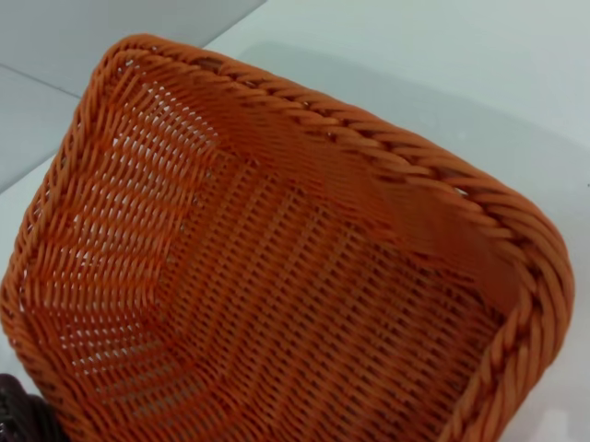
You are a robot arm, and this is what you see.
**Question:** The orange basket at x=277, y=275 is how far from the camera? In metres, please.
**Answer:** 0.314

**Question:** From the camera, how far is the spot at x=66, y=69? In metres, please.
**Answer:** 0.413

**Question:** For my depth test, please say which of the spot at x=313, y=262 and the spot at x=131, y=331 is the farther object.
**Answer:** spot at x=131, y=331

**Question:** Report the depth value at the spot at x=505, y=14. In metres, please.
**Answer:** 0.276

